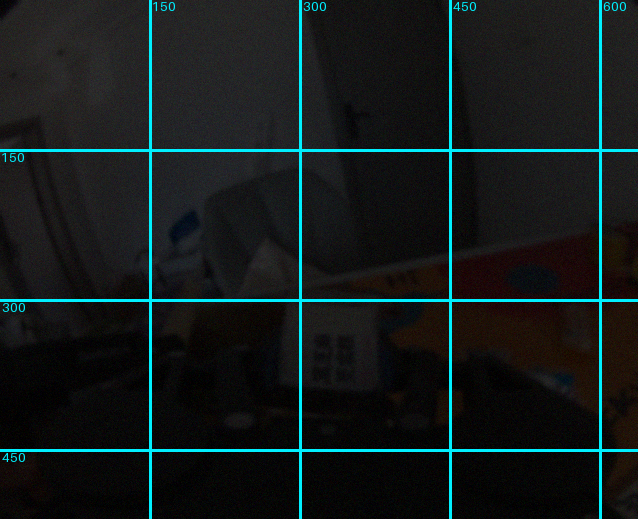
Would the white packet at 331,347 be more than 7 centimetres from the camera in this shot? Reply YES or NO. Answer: YES
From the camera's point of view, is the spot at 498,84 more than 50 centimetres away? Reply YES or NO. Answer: YES
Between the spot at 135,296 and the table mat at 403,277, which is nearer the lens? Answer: table mat at 403,277
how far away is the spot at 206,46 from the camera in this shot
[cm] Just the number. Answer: 146.3
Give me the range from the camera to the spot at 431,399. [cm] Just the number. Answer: 6.5
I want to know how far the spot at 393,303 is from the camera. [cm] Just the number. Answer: 43.3
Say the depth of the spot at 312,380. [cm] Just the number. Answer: 10.7
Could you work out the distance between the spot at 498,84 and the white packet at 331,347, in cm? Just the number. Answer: 161.9
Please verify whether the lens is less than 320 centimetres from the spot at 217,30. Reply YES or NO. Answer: YES
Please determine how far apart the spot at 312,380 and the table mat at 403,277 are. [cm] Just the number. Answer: 40.6
